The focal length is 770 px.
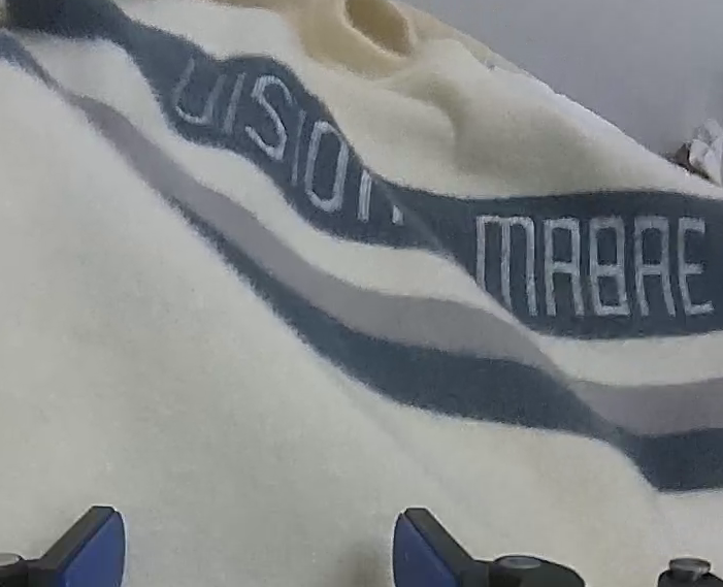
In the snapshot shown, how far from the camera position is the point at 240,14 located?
0.474 metres

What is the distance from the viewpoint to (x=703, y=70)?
122.0 centimetres

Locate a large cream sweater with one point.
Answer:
(263, 357)

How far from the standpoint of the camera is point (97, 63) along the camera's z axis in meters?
0.311

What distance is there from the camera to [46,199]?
0.709 ft
